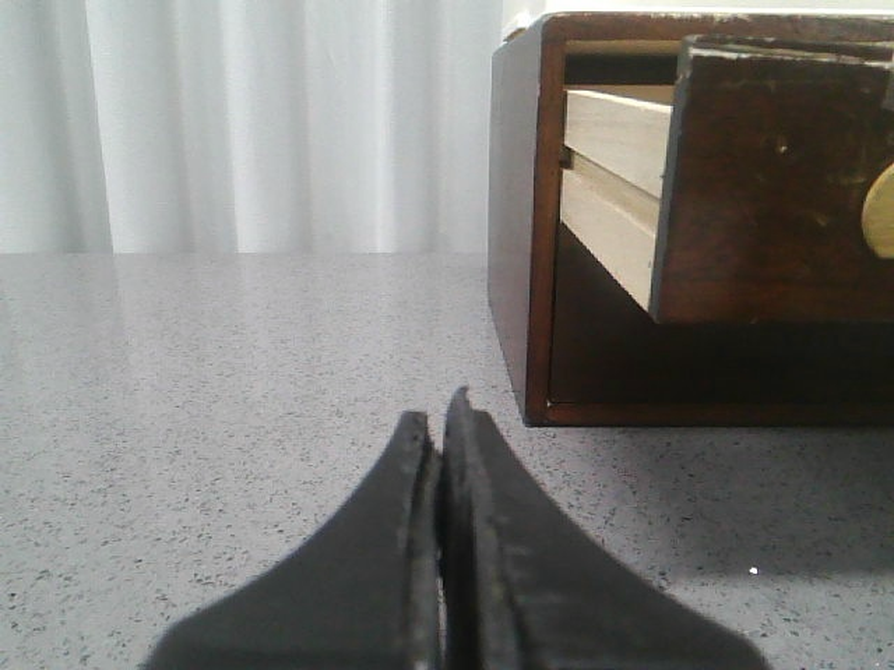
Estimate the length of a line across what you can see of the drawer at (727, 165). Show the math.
True span ≈ 7.9 cm
Edge pixels: (727, 36), (727, 321)
Span in the image = 321 - 36 = 285 px
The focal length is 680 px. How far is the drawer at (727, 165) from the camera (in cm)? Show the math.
Distance = focal length * true span / span in the image = 680 * 7.9 / 285 = 18.8 cm
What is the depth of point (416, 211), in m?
0.78
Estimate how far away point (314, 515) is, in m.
0.29
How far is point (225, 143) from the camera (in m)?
0.74
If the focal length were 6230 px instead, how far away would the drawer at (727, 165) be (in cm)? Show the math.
Distance = focal length * true span / span in the image = 6230 * 7.9 / 285 = 172.7 cm
